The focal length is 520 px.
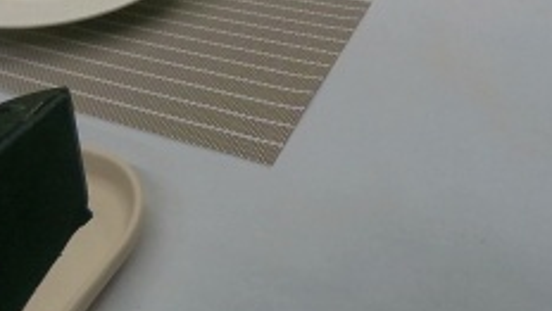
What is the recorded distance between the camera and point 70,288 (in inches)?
7.14

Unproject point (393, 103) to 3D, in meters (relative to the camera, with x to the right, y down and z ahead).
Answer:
(0.056, -0.025, 0.243)

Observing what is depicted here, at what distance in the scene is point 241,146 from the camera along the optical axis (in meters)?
0.229

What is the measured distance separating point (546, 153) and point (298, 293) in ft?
0.402

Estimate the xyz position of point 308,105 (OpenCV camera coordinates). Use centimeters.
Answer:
(1.6, -2.4, 24.6)

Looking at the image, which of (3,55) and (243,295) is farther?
(3,55)

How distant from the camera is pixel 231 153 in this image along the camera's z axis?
226 millimetres

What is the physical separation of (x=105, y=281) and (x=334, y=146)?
105mm

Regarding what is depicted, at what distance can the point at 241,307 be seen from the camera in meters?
0.174

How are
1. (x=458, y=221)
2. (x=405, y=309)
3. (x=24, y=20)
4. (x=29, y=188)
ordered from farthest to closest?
1. (x=24, y=20)
2. (x=458, y=221)
3. (x=405, y=309)
4. (x=29, y=188)

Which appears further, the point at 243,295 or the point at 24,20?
the point at 24,20

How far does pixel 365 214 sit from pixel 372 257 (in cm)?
1.9

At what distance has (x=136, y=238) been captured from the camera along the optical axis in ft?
0.604

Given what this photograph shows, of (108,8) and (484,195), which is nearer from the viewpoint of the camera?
(484,195)

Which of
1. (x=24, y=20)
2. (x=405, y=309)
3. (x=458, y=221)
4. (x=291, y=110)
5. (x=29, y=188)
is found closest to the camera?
(x=29, y=188)

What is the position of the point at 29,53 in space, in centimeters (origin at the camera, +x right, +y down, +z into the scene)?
(-13.7, -5.7, 29.1)

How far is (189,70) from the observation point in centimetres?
27.2

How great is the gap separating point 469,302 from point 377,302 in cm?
3.0

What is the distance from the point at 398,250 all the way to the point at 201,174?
8.5 cm

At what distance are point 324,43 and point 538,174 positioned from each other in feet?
0.431

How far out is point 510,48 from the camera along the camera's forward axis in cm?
27.1

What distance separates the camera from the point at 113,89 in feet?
0.862

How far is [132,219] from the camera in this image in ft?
0.610
